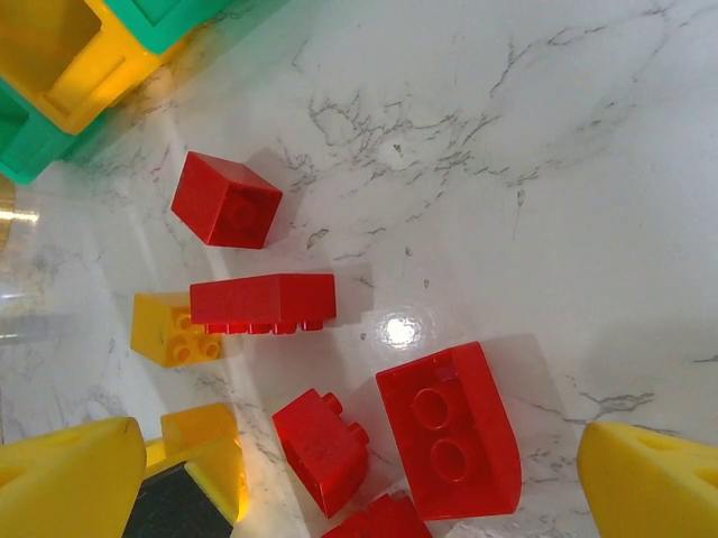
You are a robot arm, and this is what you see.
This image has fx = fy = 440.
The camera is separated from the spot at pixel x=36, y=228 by 17.5 in.
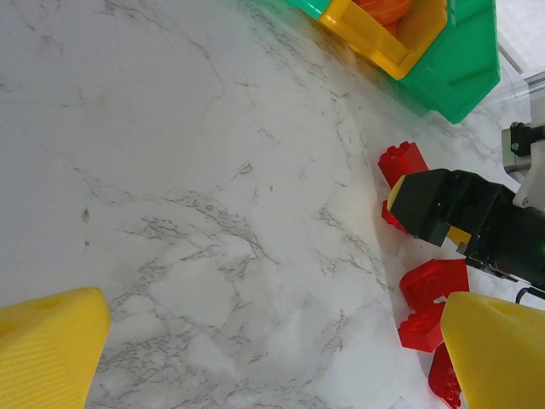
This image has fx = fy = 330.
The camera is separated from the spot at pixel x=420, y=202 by 10.8 in.
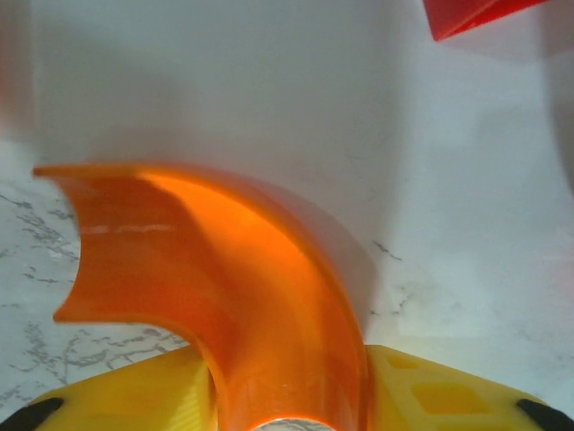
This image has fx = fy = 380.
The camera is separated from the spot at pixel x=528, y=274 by 3.5 in.
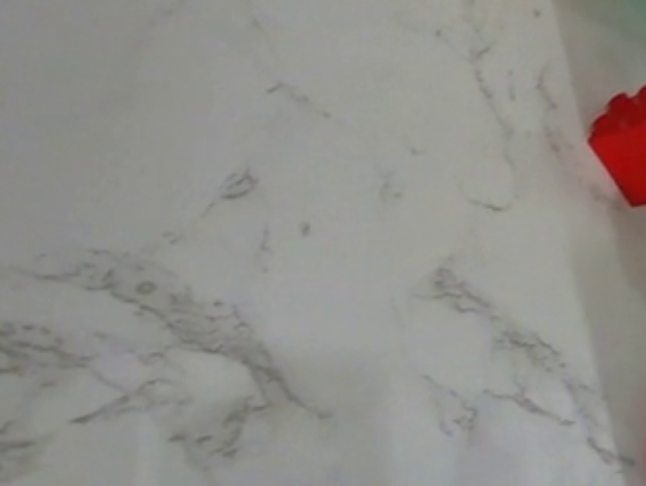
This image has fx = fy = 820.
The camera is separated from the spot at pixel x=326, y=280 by 10.8 in.
